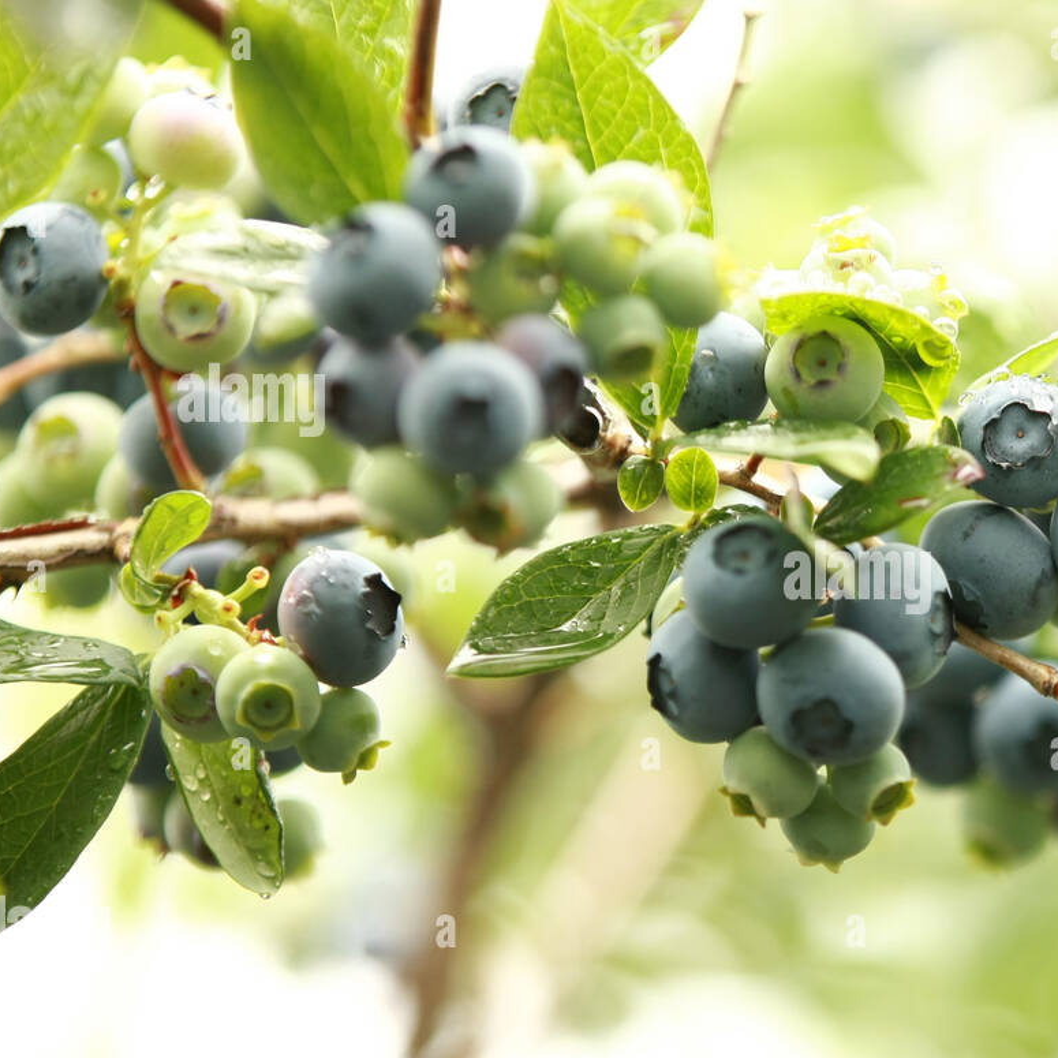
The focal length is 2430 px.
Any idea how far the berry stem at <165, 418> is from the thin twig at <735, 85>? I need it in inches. About 3.0 in
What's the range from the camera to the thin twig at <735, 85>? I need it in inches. About 11.0 in
